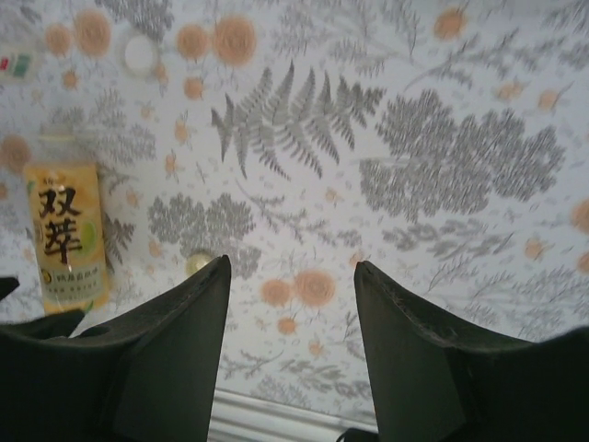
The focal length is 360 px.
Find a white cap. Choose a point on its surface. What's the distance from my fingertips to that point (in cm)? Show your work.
Where the fingertips would meet: at (292, 266), depth ≈ 14.9 cm
White cap: at (140, 52), depth ≈ 33.7 cm
Forward = object depth - fingertip depth = 33.7 - 14.9 = 18.8 cm
Right of the fingertips ≈ -14.5 cm
Down from the fingertips ≈ -17.6 cm
Straight-line distance = √(forward² + right² + down²) = √(18.8² + (-14.5)² + (-17.6)²) = 29.6 cm
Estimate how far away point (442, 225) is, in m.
0.311
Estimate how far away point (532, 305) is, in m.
0.310
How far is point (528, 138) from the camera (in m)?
0.278
